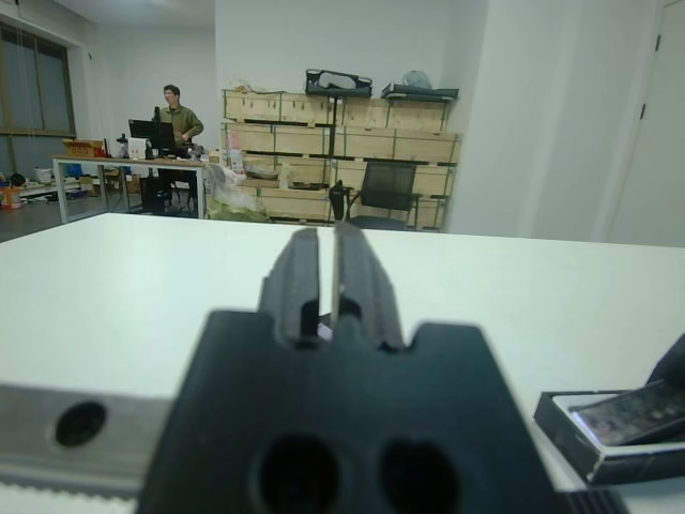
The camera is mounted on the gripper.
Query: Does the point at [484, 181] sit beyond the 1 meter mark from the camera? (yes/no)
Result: Yes.
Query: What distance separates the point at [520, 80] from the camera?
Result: 2.26 meters.
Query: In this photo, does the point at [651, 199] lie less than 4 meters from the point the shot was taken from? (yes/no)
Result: Yes.
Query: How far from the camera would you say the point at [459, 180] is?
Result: 2.58 meters.
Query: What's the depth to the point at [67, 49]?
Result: 4.18 meters.
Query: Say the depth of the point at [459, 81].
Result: 2.61 meters.
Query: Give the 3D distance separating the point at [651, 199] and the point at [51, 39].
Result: 6.39 meters.
